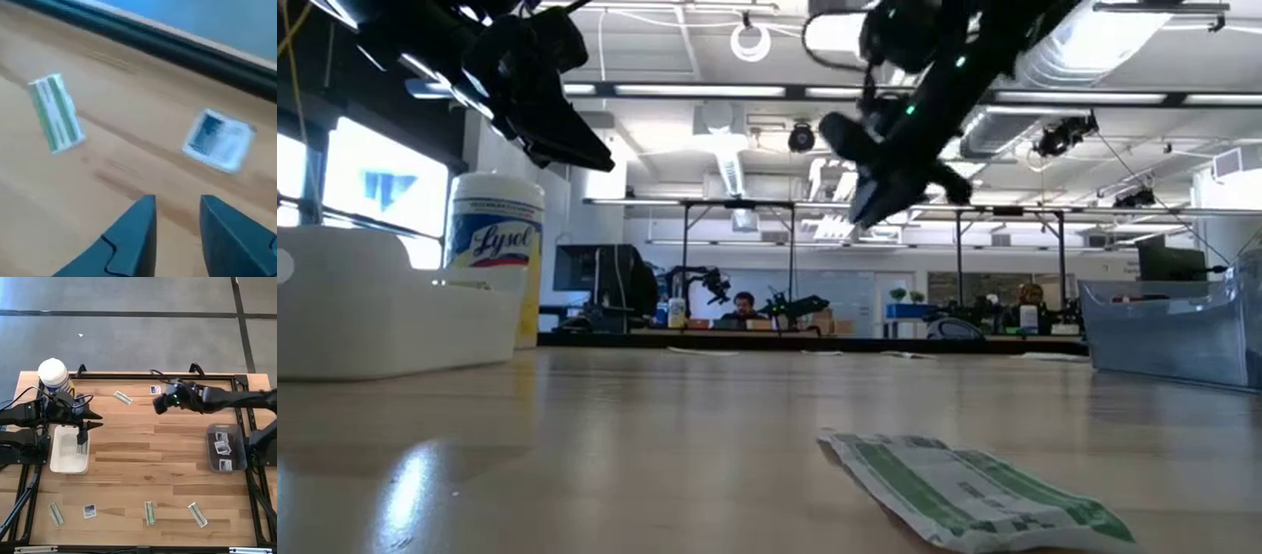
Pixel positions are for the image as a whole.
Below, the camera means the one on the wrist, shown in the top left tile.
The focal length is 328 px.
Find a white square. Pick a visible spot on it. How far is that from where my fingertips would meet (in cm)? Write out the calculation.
Where the fingertips would meet: pixel (183, 207), depth ≈ 10.9 cm
White square: pixel (217, 137), depth ≈ 29.6 cm
Ahead = object depth - fingertip depth = 29.6 - 10.9 = 18.7 cm
Right of the fingertips ≈ 4.9 cm
Down from the fingertips ≈ -3.2 cm
Total distance = √(ahead² + right² + down²) = √(18.7² + 4.9² + (-3.2)²) = 19.6 cm
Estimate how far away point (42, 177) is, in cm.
29.8
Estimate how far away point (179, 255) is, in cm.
25.5
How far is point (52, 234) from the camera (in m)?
0.27
